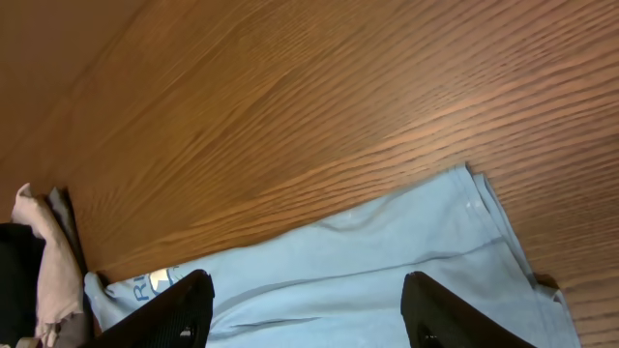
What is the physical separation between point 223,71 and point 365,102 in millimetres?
211

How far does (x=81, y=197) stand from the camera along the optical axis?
24.58 inches

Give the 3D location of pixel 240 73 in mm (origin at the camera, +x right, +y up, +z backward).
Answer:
(-87, 130, -412)

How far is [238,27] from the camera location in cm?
41.3

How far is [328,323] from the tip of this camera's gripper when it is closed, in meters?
0.286

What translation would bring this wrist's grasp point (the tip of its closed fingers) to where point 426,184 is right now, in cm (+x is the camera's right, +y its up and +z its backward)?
(11.2, 2.4, -19.8)

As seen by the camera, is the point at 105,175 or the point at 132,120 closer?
the point at 132,120

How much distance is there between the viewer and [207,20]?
0.442m

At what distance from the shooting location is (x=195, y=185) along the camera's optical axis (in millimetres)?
456

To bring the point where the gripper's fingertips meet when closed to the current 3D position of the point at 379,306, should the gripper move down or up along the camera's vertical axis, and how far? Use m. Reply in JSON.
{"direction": "down", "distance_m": 0.102}

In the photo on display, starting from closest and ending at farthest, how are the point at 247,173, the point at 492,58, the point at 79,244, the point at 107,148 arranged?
the point at 492,58
the point at 247,173
the point at 107,148
the point at 79,244

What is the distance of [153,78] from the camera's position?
504mm

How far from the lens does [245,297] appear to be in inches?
16.00

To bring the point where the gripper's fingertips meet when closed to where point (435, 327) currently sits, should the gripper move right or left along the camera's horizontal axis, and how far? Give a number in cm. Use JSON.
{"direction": "right", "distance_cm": 3.1}

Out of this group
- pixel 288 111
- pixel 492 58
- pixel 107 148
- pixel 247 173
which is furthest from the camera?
pixel 107 148

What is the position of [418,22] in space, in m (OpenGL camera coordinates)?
(0.107, 0.144, -0.299)

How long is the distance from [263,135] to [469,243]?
10.02 inches

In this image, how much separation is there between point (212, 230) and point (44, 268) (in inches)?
15.92

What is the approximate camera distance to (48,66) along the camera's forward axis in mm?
689

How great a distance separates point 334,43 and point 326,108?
7.2 centimetres

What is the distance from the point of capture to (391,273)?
31.3cm

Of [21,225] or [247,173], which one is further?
[21,225]

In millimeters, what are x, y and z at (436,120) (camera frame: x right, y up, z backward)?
(121, 49, -291)

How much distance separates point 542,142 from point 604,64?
0.067m

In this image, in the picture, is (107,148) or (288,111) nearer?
(288,111)

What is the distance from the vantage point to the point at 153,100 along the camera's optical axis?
50.4cm

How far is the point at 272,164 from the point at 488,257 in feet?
0.808
